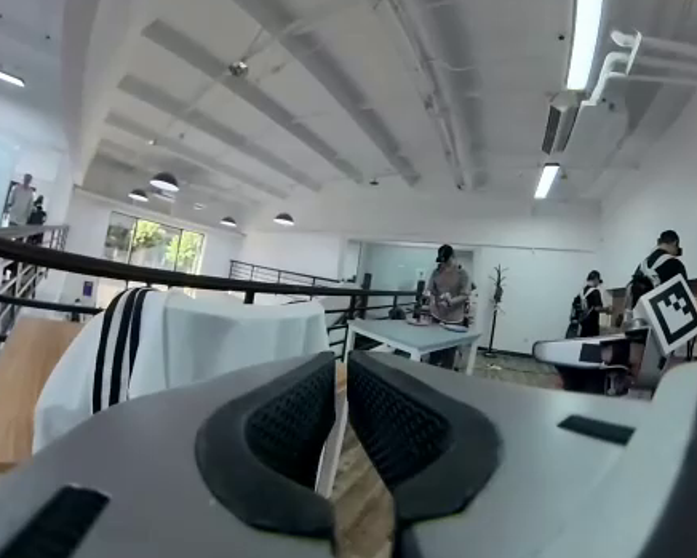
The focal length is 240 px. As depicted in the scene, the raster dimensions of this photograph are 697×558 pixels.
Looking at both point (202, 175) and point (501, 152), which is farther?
point (202, 175)

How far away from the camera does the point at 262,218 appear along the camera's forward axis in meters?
7.026

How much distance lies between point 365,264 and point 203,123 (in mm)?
4964

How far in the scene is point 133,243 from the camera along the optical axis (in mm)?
5164

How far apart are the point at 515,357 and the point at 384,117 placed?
5.030 meters

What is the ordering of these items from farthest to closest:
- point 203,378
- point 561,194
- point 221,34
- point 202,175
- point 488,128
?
point 202,175 → point 561,194 → point 488,128 → point 221,34 → point 203,378

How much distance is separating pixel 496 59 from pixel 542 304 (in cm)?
438.5

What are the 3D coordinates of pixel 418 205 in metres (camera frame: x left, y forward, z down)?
(-1.694, 5.520, -1.736)

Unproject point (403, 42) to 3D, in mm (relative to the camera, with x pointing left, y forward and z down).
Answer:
(-559, 1600, -2205)

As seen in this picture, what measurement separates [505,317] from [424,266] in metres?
2.138

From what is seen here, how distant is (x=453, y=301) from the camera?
8.568 feet

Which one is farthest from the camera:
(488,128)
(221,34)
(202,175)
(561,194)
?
(202,175)

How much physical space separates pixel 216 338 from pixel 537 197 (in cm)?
505.2

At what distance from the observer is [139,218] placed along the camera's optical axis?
5.132 meters

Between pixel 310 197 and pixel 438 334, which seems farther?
pixel 310 197

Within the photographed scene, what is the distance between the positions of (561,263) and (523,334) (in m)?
1.628

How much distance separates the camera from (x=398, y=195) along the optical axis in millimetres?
5721

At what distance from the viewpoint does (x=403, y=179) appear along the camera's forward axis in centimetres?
531.4

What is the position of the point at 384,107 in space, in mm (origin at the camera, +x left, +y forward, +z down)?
(-566, 3025, -2528)

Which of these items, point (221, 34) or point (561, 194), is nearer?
point (221, 34)

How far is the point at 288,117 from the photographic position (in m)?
3.605

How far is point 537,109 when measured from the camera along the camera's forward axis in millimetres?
2174

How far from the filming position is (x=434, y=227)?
5343mm
